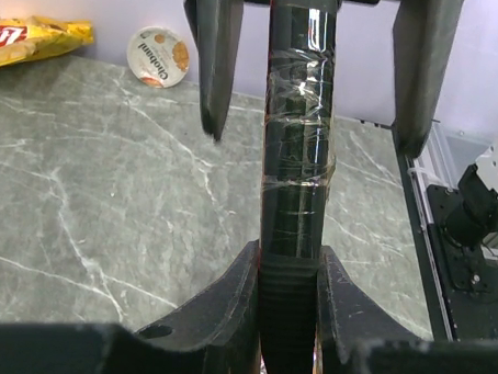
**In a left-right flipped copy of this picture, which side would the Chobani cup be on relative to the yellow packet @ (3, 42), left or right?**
left

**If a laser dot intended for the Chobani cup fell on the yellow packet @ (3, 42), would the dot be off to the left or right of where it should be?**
left

